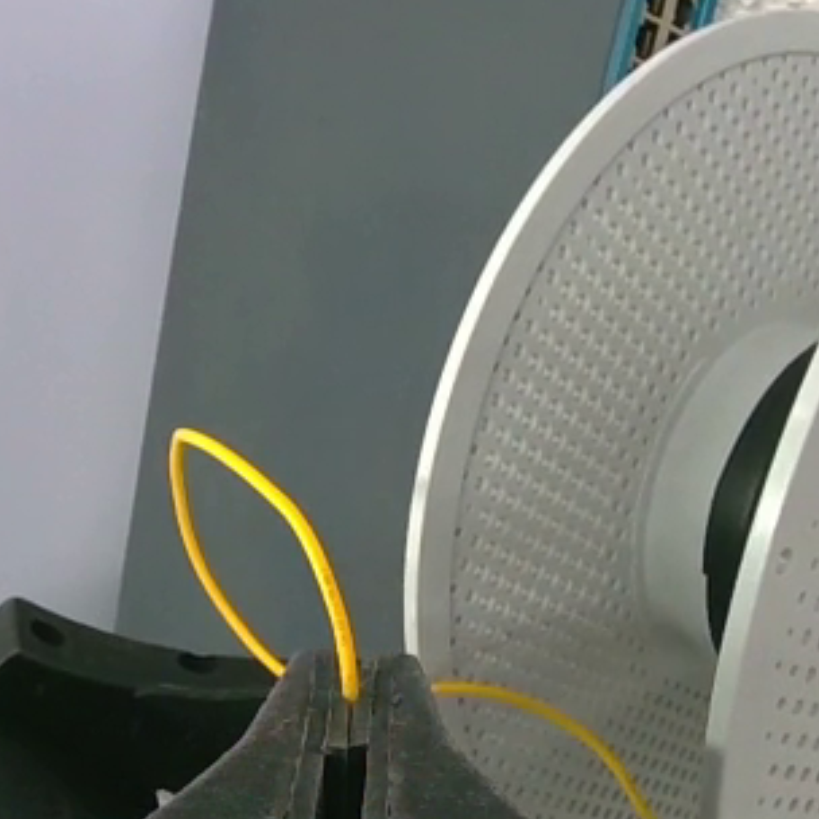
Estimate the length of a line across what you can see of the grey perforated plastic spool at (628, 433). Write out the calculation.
Physical size ≈ 13.5 cm
Edge pixels: (541, 693), (771, 14)
Size in the image = √((771 − 541)² + (693 − 14)²) = 717 px
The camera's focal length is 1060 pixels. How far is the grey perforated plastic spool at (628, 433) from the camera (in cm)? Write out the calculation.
Depth = focal length × physical size ÷ size in the image = 1060 × 13.5 ÷ 717 = 20.0 cm
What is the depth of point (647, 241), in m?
0.19
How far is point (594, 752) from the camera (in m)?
0.22
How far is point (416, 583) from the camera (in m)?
0.18
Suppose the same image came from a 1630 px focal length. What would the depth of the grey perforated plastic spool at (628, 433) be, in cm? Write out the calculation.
Depth = focal length × physical size ÷ size in the image = 1630 × 13.5 ÷ 717 = 30.7 cm
